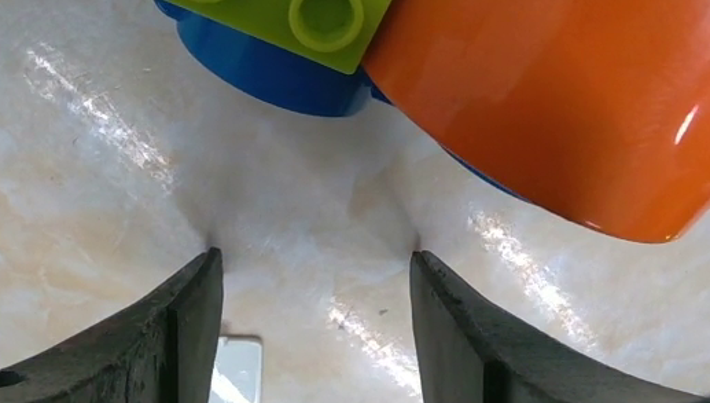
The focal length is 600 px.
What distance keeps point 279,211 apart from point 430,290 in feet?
0.137

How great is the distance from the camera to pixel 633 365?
0.613 ft

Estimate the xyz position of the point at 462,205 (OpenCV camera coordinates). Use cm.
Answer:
(2.6, 0.1, 14.6)

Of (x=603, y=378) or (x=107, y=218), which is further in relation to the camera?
(x=107, y=218)

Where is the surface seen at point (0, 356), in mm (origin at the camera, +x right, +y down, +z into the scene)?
(-100, 44, 164)

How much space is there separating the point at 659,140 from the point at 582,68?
0.013m

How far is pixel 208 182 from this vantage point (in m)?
0.136

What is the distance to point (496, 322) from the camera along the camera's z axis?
10.0cm

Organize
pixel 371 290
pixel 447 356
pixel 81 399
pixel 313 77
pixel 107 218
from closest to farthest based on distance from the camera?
pixel 81 399
pixel 313 77
pixel 447 356
pixel 107 218
pixel 371 290

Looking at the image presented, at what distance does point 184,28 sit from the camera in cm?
9.2

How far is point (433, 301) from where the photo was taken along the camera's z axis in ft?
0.398

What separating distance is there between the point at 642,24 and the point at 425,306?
0.081 metres

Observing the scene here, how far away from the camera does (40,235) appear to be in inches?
5.55

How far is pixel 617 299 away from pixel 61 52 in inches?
6.05

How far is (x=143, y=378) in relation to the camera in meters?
0.085

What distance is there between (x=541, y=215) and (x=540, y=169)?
7.9cm

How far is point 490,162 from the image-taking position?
7.6cm

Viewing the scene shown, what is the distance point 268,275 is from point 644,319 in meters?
0.109

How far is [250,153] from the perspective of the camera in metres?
0.132

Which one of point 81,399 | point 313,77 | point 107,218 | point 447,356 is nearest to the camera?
point 81,399

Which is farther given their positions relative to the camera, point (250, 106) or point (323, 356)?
point (323, 356)

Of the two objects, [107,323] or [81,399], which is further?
[107,323]

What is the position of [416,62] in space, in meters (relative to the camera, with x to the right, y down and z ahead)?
(0.008, -0.018, 0.078)
